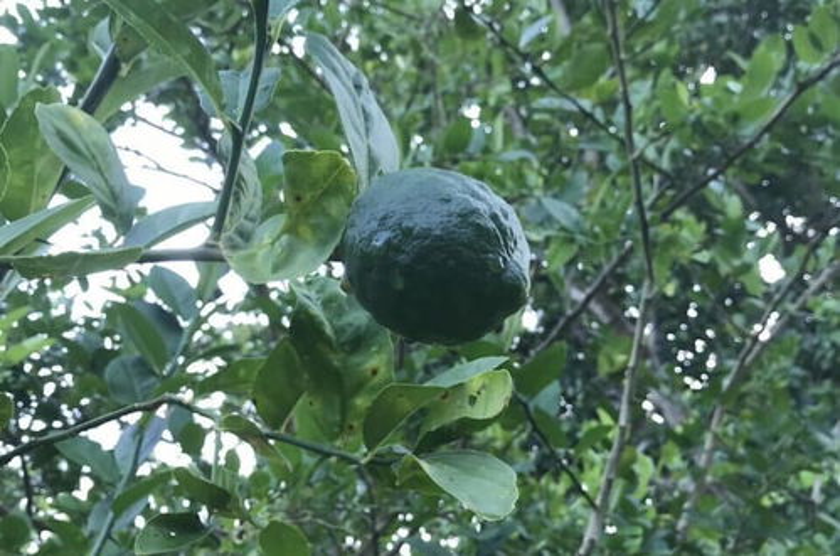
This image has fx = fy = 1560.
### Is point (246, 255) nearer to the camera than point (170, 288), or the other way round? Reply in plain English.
The nearer one is point (246, 255).

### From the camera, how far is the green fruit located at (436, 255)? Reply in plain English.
About 22.4 in from the camera.

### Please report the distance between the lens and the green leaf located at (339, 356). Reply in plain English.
Roughly 24.8 in from the viewpoint.

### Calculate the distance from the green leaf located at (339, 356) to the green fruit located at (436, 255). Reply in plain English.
Approximately 3.2 in.

